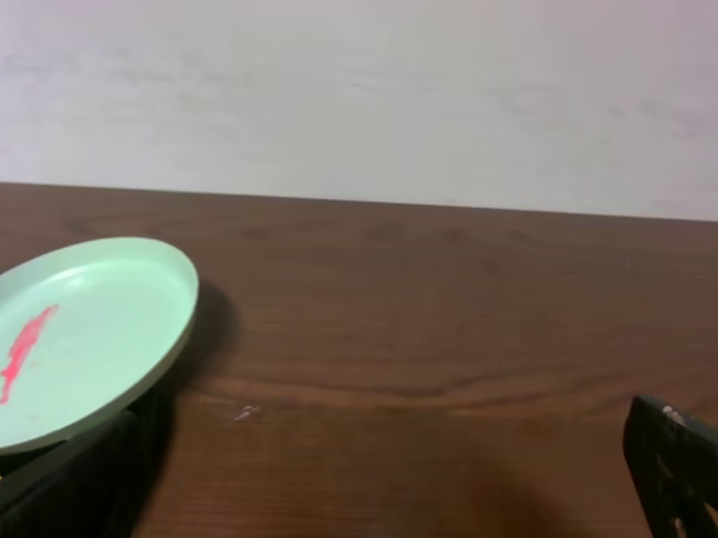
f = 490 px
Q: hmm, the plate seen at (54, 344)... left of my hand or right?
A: Easy: left.
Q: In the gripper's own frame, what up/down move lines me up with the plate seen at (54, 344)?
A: Shift 11.7 cm down.
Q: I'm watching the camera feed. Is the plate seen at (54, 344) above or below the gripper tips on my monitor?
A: The plate seen at (54, 344) appears above the gripper tips in the photo.
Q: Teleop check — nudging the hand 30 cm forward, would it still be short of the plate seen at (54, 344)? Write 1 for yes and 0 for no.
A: 0
